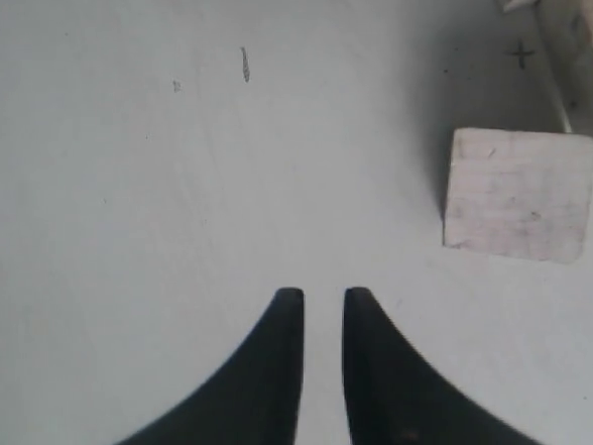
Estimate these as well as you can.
How far ahead of the fingertips is the wooden cube located at (518, 198), measured along the gripper's pointing direction? No need to be exact. Reply in plain English. Answer: Approximately 4 centimeters.
Give me the in-plane correction for aiming the gripper at the wooden cube located at (518, 198). No need to be exact. Reply in plain English. Answer: Adjust 6 centimeters to the right and 2 centimeters up.
